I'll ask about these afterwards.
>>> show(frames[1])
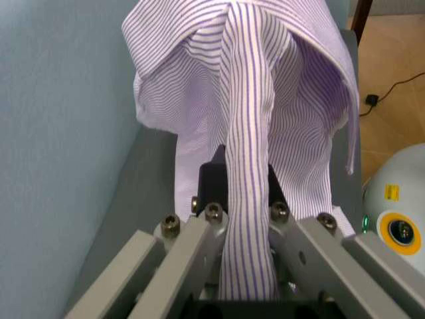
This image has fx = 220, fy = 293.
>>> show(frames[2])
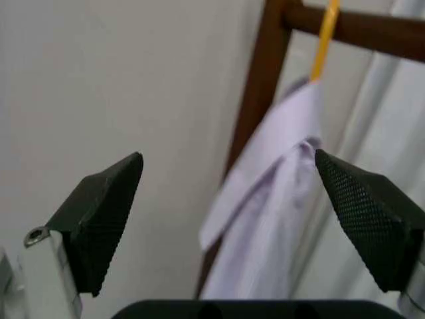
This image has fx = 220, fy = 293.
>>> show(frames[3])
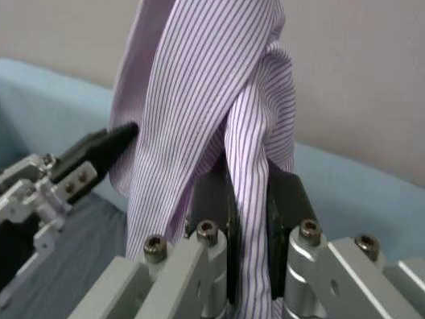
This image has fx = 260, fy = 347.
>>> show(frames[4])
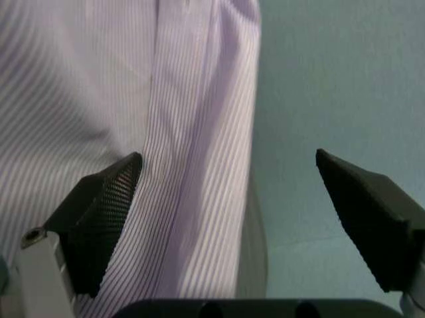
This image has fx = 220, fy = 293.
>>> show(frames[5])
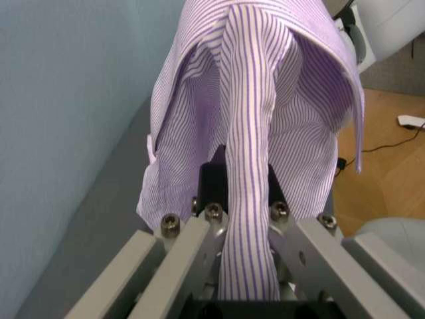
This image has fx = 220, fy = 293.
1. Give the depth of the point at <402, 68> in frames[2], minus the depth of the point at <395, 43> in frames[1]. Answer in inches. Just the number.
-28.1
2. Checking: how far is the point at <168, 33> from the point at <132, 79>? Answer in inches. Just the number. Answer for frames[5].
6.3
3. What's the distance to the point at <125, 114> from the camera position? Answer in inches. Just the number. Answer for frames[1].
25.3
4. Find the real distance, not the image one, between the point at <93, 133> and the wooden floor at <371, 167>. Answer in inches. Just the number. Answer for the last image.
47.9
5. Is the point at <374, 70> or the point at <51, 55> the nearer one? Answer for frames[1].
point at <51, 55>
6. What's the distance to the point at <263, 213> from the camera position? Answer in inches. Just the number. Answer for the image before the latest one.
16.8
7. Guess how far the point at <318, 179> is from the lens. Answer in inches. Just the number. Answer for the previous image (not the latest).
14.7
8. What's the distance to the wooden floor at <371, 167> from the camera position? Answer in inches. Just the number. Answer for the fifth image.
42.0
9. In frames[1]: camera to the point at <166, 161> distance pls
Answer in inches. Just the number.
24.2
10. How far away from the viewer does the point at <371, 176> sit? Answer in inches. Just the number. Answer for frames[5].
40.7
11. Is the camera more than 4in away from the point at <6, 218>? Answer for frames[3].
yes
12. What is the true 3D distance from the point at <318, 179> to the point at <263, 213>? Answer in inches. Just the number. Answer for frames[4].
4.4
